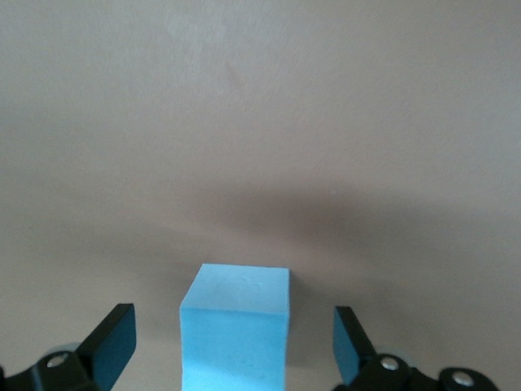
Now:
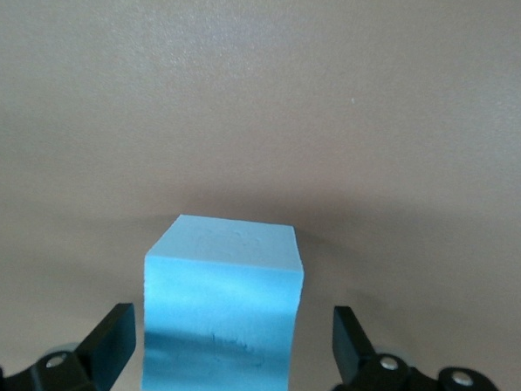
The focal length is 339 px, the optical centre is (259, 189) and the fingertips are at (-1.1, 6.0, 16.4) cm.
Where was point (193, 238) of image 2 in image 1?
[212, 287]
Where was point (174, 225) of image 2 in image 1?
[199, 275]
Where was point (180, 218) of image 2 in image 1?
[202, 267]
